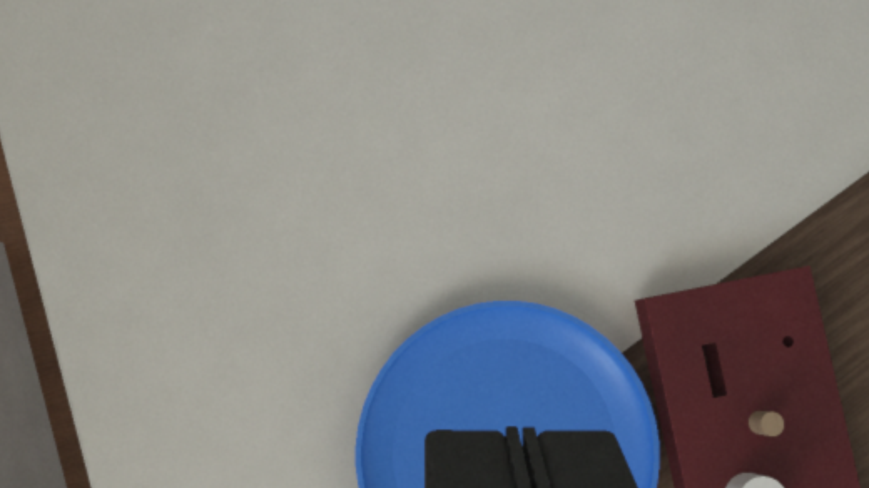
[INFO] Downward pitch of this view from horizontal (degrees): 81
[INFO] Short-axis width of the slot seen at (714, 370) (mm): 7
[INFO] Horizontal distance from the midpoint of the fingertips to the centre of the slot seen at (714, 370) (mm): 149
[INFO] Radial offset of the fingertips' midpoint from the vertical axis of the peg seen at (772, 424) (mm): 169
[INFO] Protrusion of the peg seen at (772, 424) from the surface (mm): 14
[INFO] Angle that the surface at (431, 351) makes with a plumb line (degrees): 70
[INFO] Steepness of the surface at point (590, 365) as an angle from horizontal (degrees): 18
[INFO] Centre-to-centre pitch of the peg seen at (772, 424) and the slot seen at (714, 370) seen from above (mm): 32
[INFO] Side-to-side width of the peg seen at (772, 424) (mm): 11
